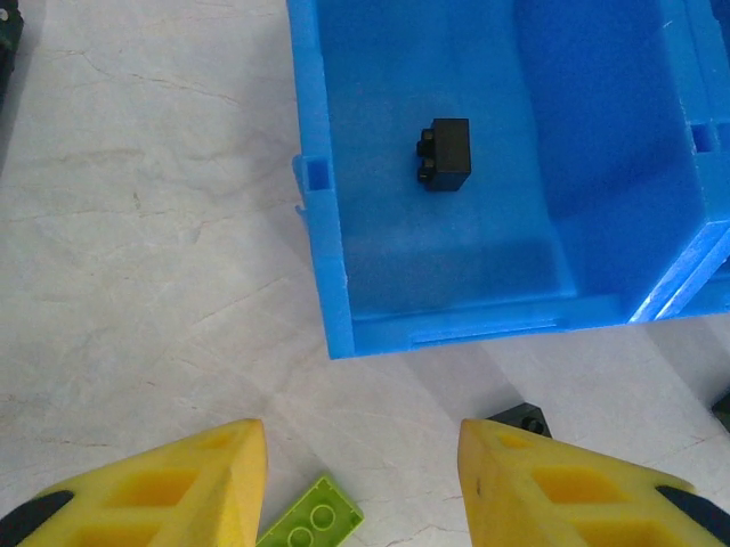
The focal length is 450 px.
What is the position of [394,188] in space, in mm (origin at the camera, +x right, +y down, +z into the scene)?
(21, -52, 270)

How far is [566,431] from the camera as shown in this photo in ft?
0.842

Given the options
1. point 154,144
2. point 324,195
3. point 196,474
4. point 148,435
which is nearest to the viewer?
point 196,474

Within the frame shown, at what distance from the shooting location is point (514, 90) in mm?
283

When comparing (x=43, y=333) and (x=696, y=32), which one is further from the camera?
(x=43, y=333)

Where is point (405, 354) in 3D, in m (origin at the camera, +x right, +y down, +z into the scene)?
(0.027, 0.046, 0.259)

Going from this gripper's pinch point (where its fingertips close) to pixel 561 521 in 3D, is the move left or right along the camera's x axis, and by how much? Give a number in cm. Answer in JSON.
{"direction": "right", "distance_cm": 2.5}

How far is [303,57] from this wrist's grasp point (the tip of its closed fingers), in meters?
0.135

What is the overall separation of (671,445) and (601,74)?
0.211 meters

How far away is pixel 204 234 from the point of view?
264mm

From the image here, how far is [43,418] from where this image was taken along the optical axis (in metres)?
0.246

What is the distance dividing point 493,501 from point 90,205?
0.275m

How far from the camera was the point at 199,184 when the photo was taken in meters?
0.268

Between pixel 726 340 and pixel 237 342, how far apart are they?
0.291 m

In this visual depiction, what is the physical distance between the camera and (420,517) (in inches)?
9.72

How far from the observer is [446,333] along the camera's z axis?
0.682ft

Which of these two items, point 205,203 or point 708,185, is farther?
point 205,203

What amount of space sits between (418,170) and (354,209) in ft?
0.148

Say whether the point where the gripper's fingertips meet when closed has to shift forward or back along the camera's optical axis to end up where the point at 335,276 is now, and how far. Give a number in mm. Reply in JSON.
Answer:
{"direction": "forward", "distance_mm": 65}

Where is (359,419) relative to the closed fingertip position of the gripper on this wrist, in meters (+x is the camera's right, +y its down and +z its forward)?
(0.000, 0.047, 0.160)

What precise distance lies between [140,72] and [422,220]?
198 millimetres

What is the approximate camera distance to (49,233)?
0.855ft

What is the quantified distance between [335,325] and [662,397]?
21.1 cm

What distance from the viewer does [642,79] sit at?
183mm

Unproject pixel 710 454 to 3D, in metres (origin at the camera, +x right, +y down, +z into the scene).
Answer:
(0.204, 0.104, 0.258)

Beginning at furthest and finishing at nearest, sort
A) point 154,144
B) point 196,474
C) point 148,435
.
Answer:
1. point 154,144
2. point 148,435
3. point 196,474

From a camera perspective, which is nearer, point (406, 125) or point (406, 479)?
point (406, 479)
